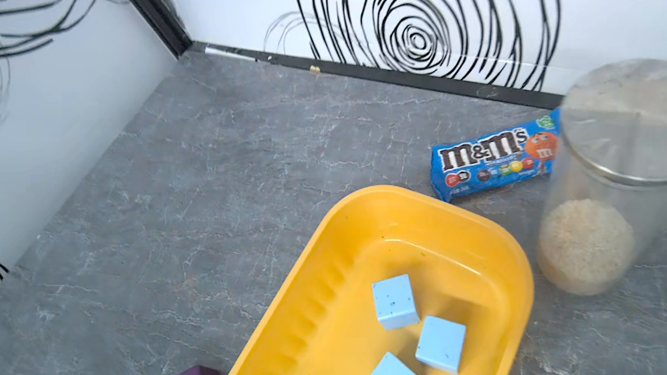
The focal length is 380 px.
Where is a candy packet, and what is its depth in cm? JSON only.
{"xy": [492, 163], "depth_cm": 35.1}
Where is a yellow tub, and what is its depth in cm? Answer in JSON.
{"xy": [515, 332], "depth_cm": 22.9}
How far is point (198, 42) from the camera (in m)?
0.64
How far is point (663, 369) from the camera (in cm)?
25.8
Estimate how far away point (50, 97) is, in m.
0.52
